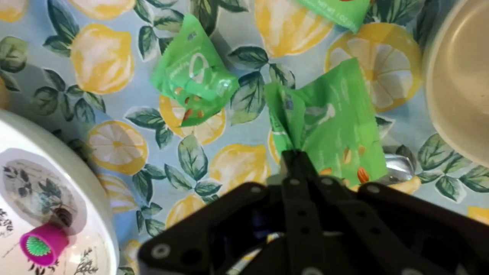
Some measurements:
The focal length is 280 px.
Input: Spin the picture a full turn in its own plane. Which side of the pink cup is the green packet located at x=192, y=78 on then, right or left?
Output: right
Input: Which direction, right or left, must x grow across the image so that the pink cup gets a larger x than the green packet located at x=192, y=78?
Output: left
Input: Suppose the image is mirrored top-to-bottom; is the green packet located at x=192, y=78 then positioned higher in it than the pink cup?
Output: no
